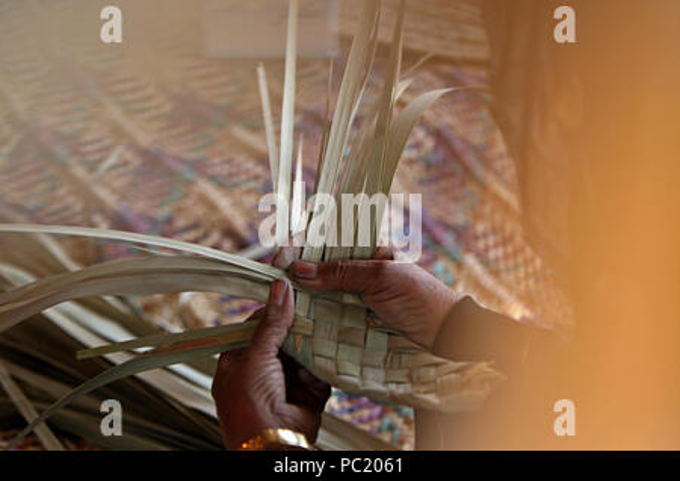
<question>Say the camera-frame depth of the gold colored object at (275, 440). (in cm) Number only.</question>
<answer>93.8</answer>
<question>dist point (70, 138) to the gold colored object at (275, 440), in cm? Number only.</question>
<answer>38.7</answer>
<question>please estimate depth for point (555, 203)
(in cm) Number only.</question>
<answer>106.6</answer>
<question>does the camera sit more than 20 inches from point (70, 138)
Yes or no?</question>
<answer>yes</answer>
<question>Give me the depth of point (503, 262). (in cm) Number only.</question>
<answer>108.4</answer>
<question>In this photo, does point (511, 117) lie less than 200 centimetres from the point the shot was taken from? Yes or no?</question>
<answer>yes</answer>
